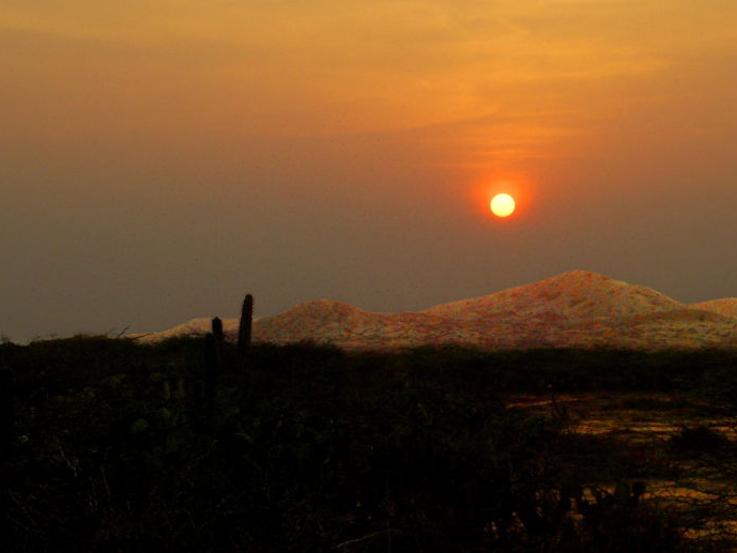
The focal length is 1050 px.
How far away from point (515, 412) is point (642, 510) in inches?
61.5

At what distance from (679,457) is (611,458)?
62.6 inches

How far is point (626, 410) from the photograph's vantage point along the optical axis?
23.0 metres

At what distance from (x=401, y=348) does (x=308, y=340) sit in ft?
37.2

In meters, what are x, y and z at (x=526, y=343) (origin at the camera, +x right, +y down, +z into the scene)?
(7.09, 3.02, 47.11)

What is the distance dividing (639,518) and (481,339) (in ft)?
143

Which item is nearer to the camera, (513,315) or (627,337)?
(627,337)

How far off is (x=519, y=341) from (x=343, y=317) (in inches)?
520

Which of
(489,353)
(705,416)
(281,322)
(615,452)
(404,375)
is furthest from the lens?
(281,322)

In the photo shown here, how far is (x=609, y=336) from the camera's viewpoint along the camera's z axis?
50.4m

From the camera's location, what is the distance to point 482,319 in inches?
2359

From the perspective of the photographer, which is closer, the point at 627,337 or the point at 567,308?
the point at 627,337

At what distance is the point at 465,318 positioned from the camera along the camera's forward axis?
200ft

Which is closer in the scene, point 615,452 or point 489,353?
point 615,452

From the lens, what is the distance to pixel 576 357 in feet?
116

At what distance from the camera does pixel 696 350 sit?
39.4 meters

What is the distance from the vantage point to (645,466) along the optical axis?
13496mm

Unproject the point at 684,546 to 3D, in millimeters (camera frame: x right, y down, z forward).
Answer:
(2460, 2102, 8175)

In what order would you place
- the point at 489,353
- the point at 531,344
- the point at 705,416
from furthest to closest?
the point at 531,344 → the point at 489,353 → the point at 705,416

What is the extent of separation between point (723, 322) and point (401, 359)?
2511 cm

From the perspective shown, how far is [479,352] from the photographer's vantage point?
3904 cm

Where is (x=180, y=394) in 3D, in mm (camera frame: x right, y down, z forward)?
(-1917, 1200, 10791)

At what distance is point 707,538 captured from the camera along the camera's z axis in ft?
26.7
